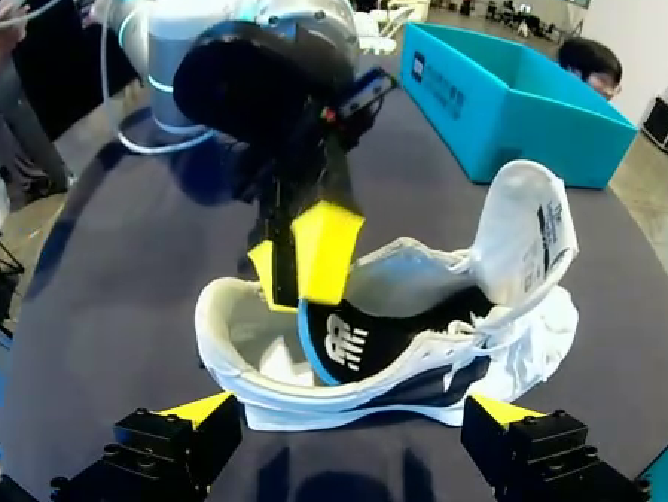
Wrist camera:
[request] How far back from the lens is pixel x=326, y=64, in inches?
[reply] Maybe 6.7 in.
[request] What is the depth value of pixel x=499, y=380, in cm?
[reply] Pixel x=499, y=380 sits about 17.9 cm away.
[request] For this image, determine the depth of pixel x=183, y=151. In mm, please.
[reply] Roughly 439 mm from the viewpoint.
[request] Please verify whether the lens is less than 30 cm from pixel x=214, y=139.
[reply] No
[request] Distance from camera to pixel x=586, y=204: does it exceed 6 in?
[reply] Yes
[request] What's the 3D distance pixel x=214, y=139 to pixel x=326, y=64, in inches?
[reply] The distance is about 13.5 in.
